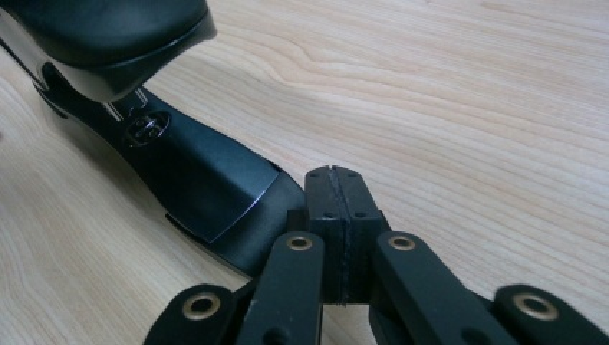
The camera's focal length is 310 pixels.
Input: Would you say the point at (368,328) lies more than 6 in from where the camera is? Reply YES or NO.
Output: NO
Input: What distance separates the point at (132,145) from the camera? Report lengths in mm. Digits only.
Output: 166
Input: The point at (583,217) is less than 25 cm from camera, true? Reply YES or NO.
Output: YES
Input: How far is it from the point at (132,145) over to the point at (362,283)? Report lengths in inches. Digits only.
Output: 5.7
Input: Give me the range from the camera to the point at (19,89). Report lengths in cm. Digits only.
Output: 24.6
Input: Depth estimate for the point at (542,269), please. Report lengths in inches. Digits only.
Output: 4.5
